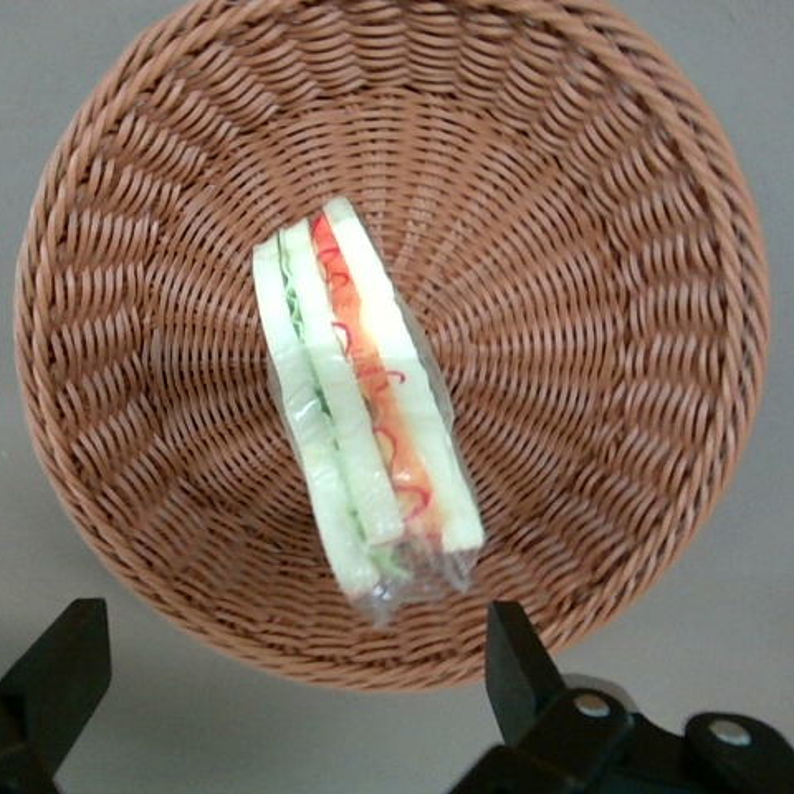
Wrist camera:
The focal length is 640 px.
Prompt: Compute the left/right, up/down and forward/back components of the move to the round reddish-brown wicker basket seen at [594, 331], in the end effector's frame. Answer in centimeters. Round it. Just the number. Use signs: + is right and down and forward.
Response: (12, -6, 13)

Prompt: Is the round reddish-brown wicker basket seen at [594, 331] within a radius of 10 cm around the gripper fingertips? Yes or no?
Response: No.

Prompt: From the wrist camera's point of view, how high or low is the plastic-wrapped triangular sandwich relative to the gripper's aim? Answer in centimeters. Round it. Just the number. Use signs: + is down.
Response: -4

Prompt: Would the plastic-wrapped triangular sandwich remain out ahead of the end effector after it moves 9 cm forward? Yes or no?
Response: No.

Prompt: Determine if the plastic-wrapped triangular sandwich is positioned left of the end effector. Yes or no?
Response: No.

